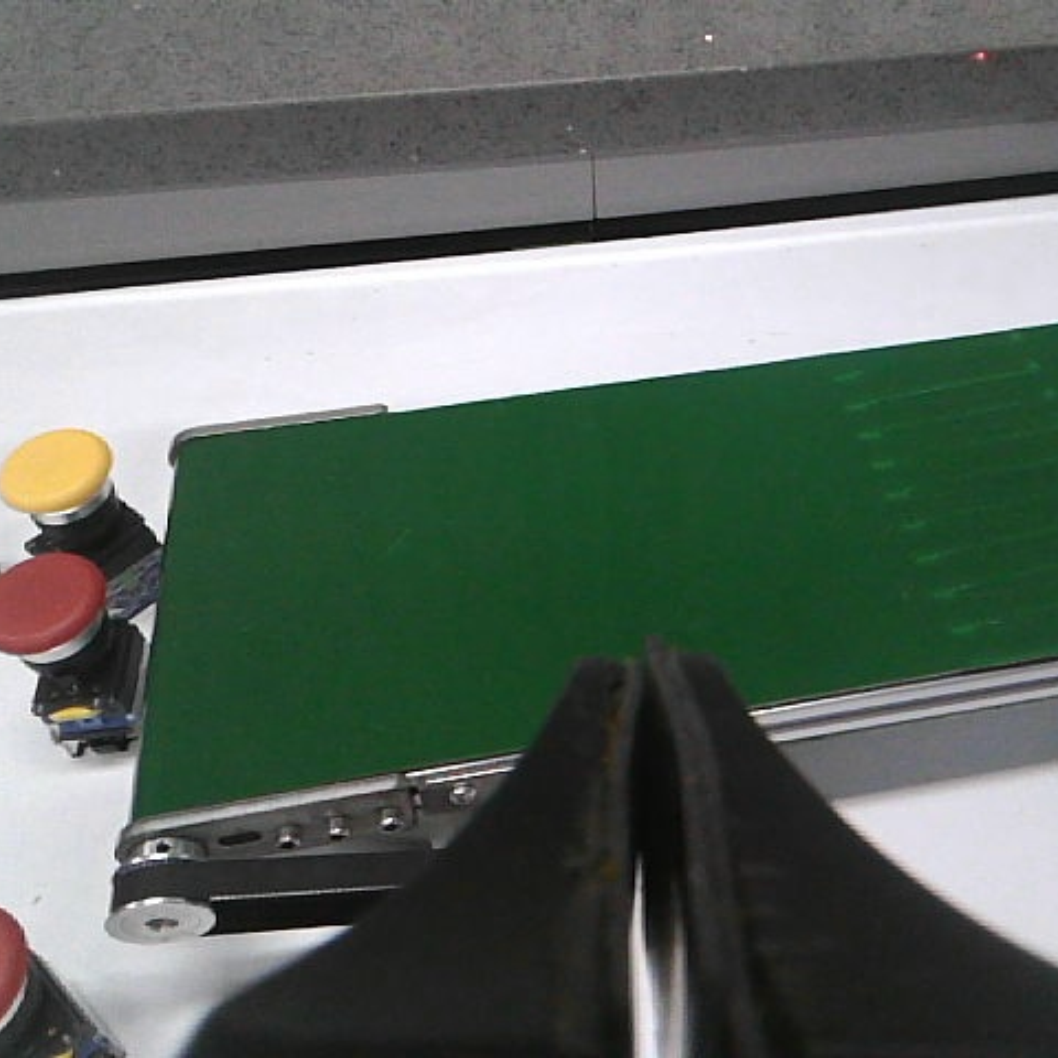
Q: Moving the red button at (49, 596) which way, left or right, would make it less off-centre in the picture?
A: right
Q: Poking the yellow button at (58, 468) so it moves toward the image's vertical centre line: left or right side?
A: left
